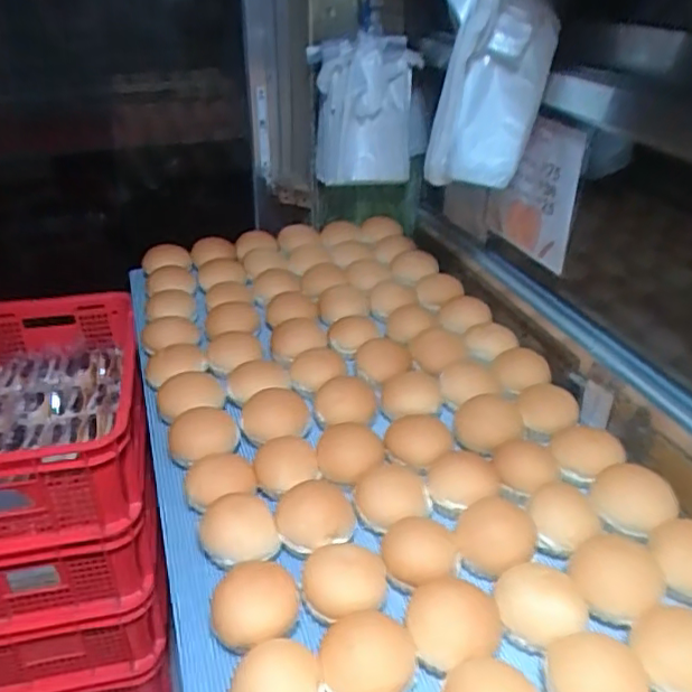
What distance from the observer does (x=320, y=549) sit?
0.70m

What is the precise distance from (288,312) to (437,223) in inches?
15.29

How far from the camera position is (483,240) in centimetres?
116.9

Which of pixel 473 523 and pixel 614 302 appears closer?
pixel 473 523

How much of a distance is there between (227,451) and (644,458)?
21.10 inches

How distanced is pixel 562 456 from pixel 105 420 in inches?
30.73

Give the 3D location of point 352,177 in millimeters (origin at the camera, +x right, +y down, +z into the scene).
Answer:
(12, -341, 1291)

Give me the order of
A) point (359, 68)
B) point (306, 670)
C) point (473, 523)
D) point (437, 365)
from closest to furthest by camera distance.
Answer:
1. point (306, 670)
2. point (473, 523)
3. point (437, 365)
4. point (359, 68)

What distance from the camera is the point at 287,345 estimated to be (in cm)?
102.5

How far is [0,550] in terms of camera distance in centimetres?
98.5

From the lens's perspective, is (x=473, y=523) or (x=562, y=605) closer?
(x=562, y=605)

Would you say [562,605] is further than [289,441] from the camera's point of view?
No

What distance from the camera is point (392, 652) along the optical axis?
593mm

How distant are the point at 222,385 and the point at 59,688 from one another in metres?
0.66

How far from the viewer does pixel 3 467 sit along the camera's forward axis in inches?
36.18

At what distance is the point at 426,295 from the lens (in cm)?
117.7

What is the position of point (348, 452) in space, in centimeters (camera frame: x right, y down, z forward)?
(0.4, 13.9, 83.3)

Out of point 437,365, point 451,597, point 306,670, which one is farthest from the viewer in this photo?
point 437,365

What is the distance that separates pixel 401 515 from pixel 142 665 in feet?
2.41

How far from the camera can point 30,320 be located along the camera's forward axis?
127.2 cm

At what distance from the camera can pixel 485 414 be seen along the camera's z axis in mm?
887

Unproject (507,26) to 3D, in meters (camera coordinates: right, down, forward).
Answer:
(0.213, -0.420, 0.840)

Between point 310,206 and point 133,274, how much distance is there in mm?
408
